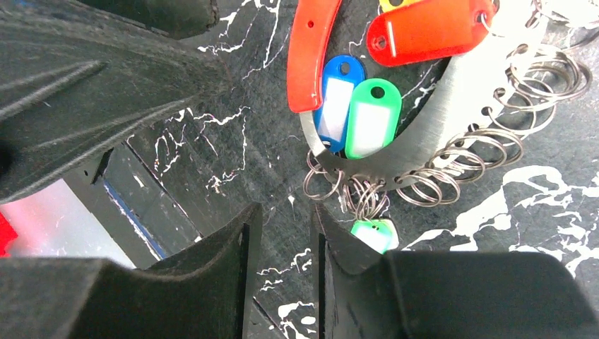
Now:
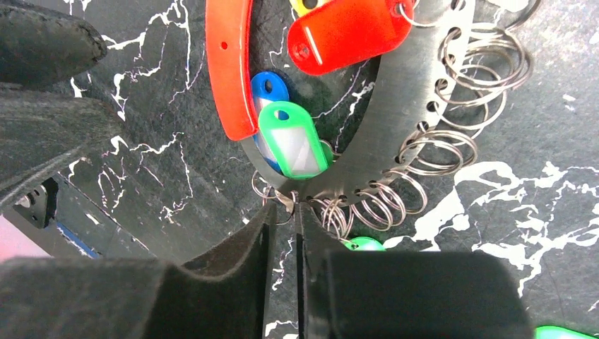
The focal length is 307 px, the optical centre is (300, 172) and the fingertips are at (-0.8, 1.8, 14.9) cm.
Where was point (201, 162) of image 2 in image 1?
[260, 137]
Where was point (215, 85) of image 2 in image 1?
[291, 62]
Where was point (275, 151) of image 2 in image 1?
[350, 128]
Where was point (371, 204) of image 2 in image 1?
[408, 191]
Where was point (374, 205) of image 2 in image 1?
[411, 192]
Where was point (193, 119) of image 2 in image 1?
[262, 95]
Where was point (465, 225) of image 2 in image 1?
[506, 225]
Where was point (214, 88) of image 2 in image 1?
[290, 65]
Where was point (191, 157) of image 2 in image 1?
[251, 131]
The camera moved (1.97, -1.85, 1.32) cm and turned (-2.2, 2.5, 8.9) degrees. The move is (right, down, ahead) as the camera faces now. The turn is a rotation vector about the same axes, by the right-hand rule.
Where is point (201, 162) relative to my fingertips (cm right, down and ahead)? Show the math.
Match in image 1: (260, 137)
Lens distortion: small
Without the rotation = (260, 137) rotated by (2.2, -2.5, -8.9) degrees = (240, 133)
Shift in x = 240 - 201 = 39 px
Pixels from centre = 240 - 300 = -60 px
Depth = (focal length * move right - pixels from centre * move ahead) / shift = (307 * 1.97 - (-60) * 1.32) / 39 = (604.79 - (-79.2)) / 39 = 683.99 / 39 = 17.5 cm
Right of the camera = (x - centre x) * depth / focal length = (201 - 300) * 17.5 / 307 = -5.6 cm
Down from the camera = (y - centre y) * depth / focal length = (162 - 172) * 17.5 / 307 = -0.6 cm
Offset = (right, down, depth) - fingertips = (-5.6, -0.6, 17.5) - (-0.8, 1.8, 14.9) = (-4.8, -2.4, 2.6) cm
Is that point where the fingertips would close? no
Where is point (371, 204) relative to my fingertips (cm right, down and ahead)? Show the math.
Match in image 1: (408, 191)
Lens distortion: small
Without the rotation = (408, 191) rotated by (2.2, -2.5, -8.9) degrees = (394, 163)
Shift in y = 163 - 204 = -41 px
Pixels from centre = 163 - 172 = -9 px
Depth = (focal length * move down - pixels from centre * move ahead) / shift = (307 * (-1.85) - (-9) * 1.32) / (-41) = (-567.95 - (-11.88)) / (-41) = -556.07 / (-41) = 13.6 cm
Right of the camera = (x - centre x) * depth / focal length = (371 - 300) * 13.6 / 307 = 3.1 cm
Down from the camera = (y - centre y) * depth / focal length = (204 - 172) * 13.6 / 307 = 1.4 cm
Offset = (right, down, depth) - fingertips = (3.1, 1.4, 13.6) - (-0.8, 1.8, 14.9) = (3.9, -0.4, -1.3) cm
Is that point where the fingertips would close? maybe
